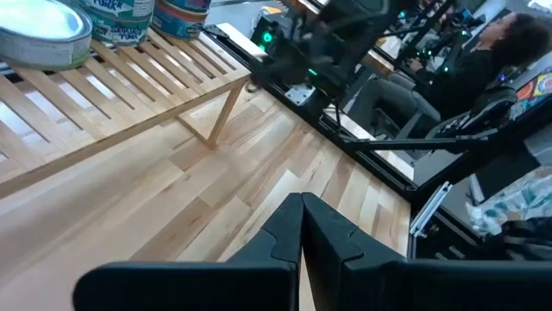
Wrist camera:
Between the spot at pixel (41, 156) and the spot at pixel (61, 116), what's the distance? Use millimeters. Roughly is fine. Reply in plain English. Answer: approx 57 mm
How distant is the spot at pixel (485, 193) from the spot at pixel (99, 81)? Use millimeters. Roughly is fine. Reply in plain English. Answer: Around 3649 mm, point to point.
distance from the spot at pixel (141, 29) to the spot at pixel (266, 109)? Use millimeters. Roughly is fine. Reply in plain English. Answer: About 402 mm.
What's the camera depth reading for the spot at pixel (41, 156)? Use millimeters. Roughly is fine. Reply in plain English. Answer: Close to 208 mm.
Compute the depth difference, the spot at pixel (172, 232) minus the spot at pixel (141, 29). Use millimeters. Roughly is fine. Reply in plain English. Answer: The gap is 59 mm.
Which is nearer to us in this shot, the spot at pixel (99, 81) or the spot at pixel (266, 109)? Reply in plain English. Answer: It looks like the spot at pixel (99, 81) is nearer.
